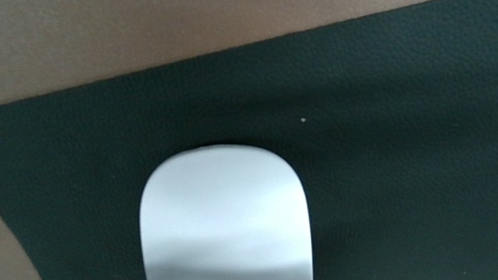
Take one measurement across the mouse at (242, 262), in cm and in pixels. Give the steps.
Real size ≈ 6.1 cm
Edge pixels: (144, 270), (313, 257)
Size in the image = √((313 - 144)² + (270 - 257)²) = 169 px
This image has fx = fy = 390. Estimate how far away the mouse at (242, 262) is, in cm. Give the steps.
Depth = focal length · real size / size in the image = 390 · 6.1 / 169 = 14.1 cm
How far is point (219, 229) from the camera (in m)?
0.14
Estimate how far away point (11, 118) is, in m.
0.13
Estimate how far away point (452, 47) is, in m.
0.13
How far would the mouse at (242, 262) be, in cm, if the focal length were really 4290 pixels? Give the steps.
Depth = focal length · real size / size in the image = 4290 · 6.1 / 169 = 154.8 cm
